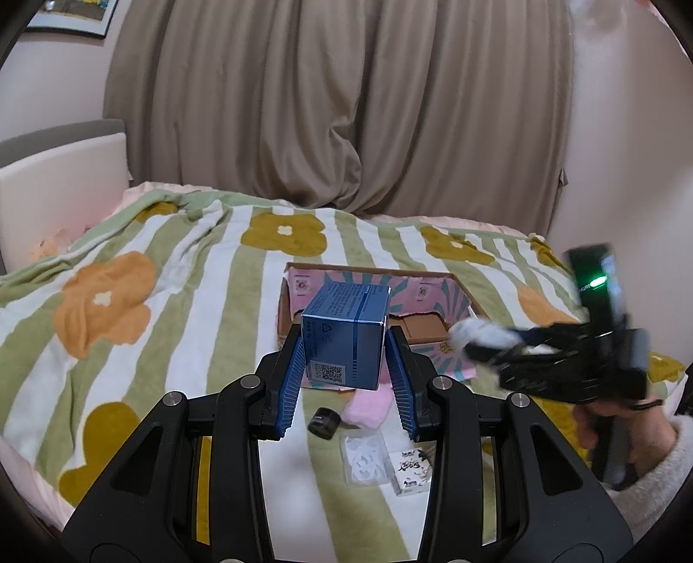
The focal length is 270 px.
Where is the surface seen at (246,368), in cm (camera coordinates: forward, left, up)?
(35.4, 14.8, -15.2)

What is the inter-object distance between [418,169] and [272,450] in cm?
109.5

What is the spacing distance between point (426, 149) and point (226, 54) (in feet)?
2.990

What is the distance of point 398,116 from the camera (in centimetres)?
86.2

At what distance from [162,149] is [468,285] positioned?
1.243 meters

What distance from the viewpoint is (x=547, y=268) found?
82.1cm

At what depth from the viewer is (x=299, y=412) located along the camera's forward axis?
318 millimetres

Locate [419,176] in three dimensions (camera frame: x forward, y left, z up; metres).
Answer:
(1.082, -0.312, 0.381)

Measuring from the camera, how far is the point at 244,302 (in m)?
0.482

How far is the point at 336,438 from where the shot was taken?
0.294m

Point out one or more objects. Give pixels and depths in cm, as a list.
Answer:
- striped flower blanket [130,329]: 35.6 cm
- small printed card [412,470]: 23.5 cm
- black cap [324,422]: 29.2 cm
- open pink cardboard box [303,286]: 45.7 cm
- sock [472,331]: 23.3 cm
- blue carton [344,335]: 11.0 cm

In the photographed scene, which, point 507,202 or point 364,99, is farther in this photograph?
point 507,202

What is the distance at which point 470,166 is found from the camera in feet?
3.497

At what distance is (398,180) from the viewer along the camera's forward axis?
107.6 cm

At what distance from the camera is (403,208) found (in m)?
1.151

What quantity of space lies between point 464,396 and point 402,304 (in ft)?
1.402

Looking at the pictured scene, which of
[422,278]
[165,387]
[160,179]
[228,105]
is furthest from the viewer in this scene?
[160,179]

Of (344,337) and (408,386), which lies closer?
(408,386)
